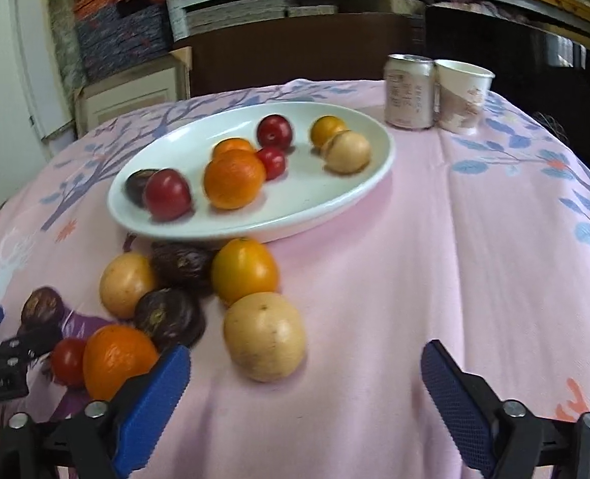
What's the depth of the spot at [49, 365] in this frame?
15.2 centimetres

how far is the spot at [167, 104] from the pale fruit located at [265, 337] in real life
61.4 centimetres

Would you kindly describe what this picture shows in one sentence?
A gripper reaches over a table with a patterned cloth, where small round fruits or vegetables sit on and in front of a white dish, with a can and a cup behind.

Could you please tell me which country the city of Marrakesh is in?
Morocco

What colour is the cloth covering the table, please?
The cloth is mainly pale pink.

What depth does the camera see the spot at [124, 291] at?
16.6 centimetres

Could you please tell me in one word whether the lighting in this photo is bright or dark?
Bright

